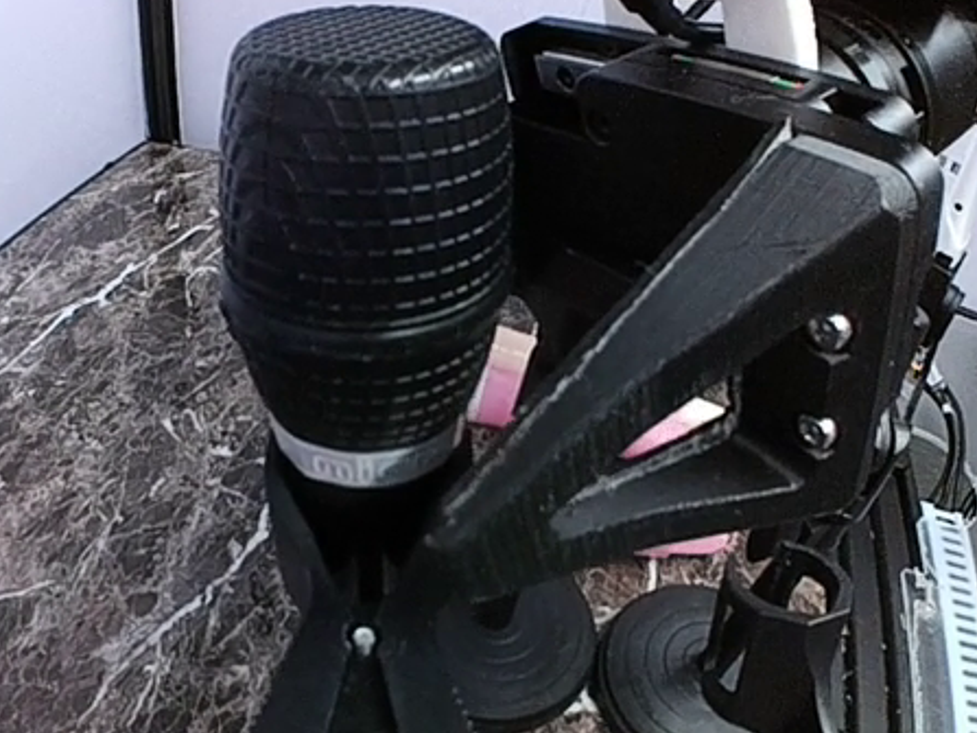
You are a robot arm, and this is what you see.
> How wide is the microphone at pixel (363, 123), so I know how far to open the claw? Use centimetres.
About 3.7 cm.
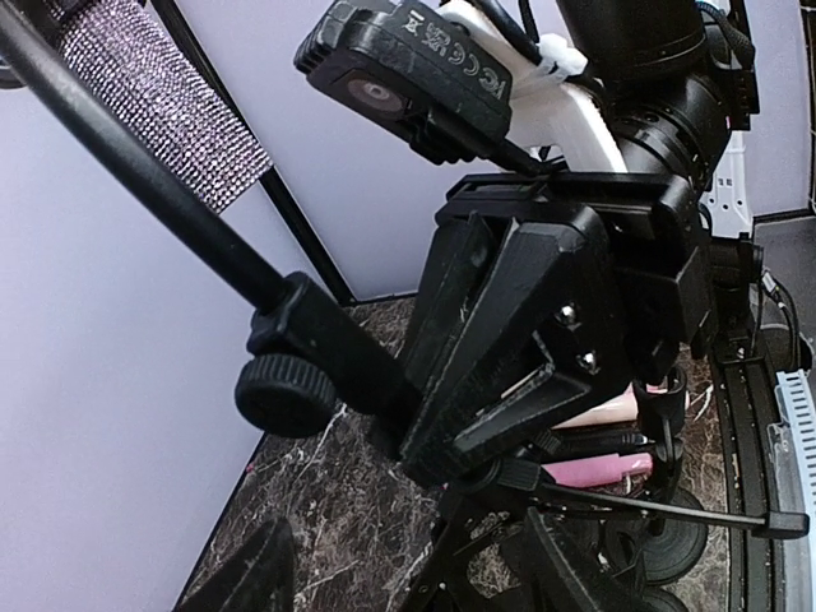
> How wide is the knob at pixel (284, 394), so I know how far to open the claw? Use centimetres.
About 2.1 cm.
